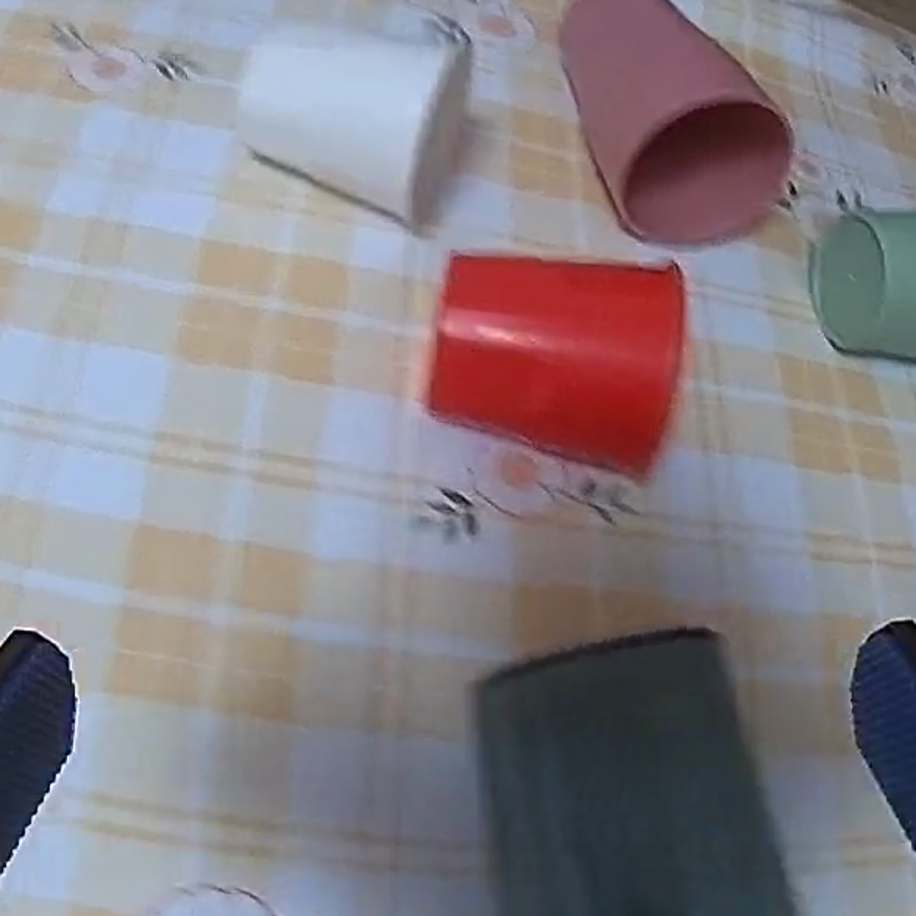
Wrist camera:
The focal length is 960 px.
Prompt: To set a block down between the white cup at <351, 116> and the red cup at <554, 356> in the image, which side of the red cup at <554, 356> should it go on, left or right?
Response: left

Prompt: If this camera image were flipped horizontally twice, which side of the red cup at <554, 356> would the white cup at <351, 116> be on: left or right?
Response: left

Prompt: If the gripper ignored the item closer to the image's top edge, which of the red cup at <554, 356> or the white cup at <351, 116> would it pick?
Response: the red cup

